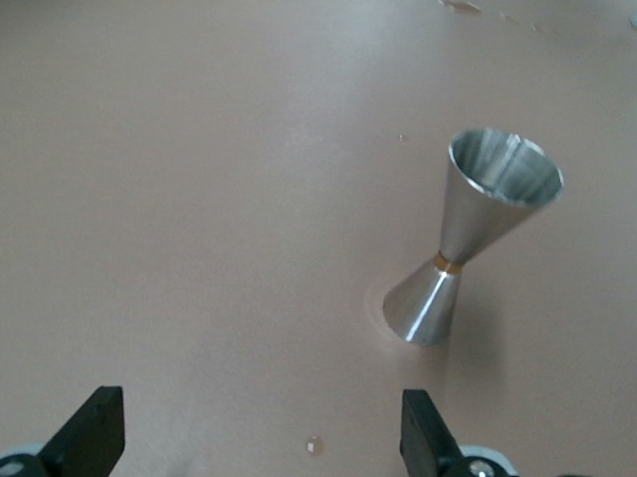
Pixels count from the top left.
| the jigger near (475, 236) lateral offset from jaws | right by 89 mm |
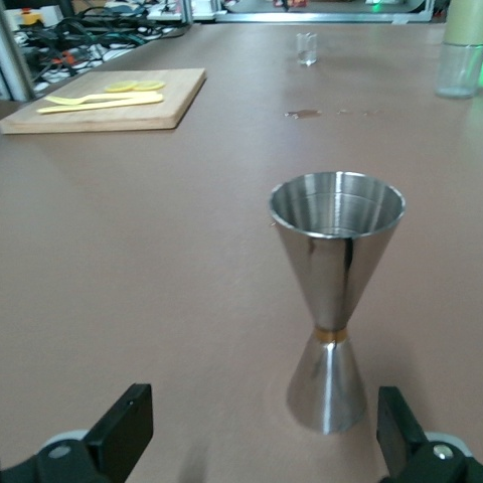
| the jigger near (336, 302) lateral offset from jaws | right by 28 mm |
